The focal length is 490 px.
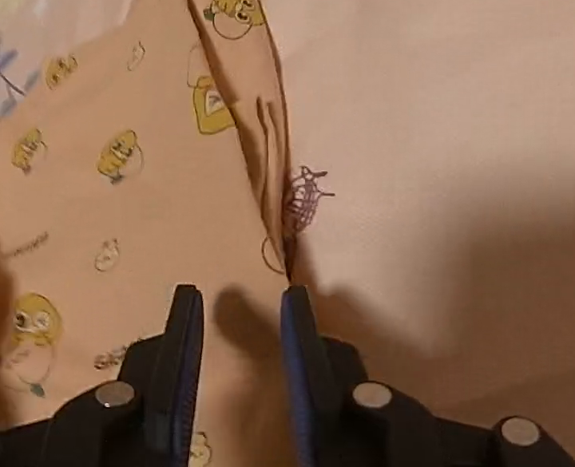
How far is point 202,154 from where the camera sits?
169 millimetres

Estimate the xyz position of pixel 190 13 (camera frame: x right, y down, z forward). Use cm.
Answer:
(-4.2, -9.7, 19.8)

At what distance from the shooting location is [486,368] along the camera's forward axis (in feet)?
0.41

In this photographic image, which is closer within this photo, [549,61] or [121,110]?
[549,61]

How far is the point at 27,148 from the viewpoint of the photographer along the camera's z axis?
0.23 metres

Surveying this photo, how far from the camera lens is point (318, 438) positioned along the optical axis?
0.258ft

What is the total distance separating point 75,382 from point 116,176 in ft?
0.28

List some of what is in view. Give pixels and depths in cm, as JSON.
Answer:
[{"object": "small peach garment", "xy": [113, 199], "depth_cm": 18.7}]

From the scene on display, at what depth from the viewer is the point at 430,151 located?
5.83 inches

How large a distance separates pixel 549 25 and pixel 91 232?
0.19 metres

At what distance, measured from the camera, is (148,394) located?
0.08m

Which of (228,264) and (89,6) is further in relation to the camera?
(89,6)

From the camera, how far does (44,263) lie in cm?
19.4

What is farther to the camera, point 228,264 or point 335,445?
point 228,264

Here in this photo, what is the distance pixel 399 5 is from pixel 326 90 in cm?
4.4

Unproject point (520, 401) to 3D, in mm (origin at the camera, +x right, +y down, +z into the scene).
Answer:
(63, 47, 117)

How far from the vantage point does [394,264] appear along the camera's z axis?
14.5cm

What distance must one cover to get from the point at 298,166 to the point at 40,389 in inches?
5.32
